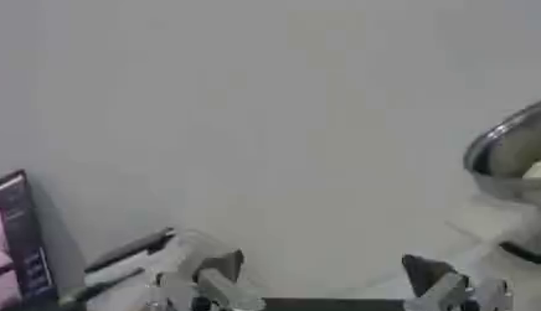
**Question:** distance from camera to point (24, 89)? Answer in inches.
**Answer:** 31.3 in

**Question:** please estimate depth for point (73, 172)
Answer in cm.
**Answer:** 80.6 cm

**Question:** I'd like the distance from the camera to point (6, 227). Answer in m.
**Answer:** 0.802 m

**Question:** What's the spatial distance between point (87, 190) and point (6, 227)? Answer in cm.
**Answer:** 16.0 cm

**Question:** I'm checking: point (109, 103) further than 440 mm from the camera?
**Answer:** yes

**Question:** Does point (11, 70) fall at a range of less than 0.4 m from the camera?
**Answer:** no

